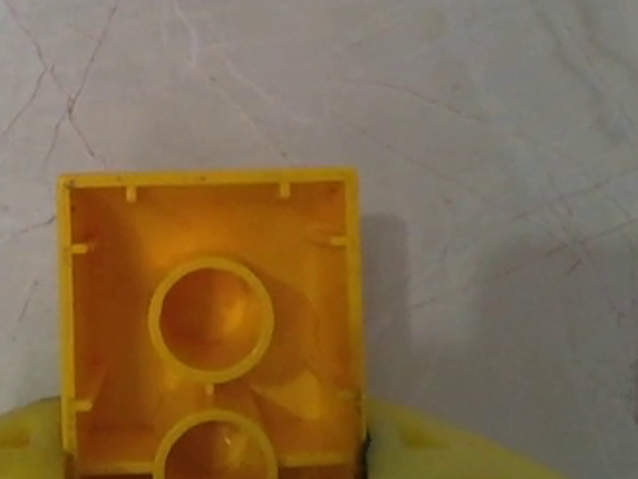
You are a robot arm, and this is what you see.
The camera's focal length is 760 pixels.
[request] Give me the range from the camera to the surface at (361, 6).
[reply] Around 10.4cm
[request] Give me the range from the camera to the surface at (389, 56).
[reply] Around 10.5cm
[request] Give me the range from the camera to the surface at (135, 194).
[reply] Around 8.3cm
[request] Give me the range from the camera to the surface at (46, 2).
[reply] Around 9.5cm
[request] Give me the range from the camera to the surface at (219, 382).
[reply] Around 8.3cm
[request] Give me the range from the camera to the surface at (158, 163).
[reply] Around 9.9cm
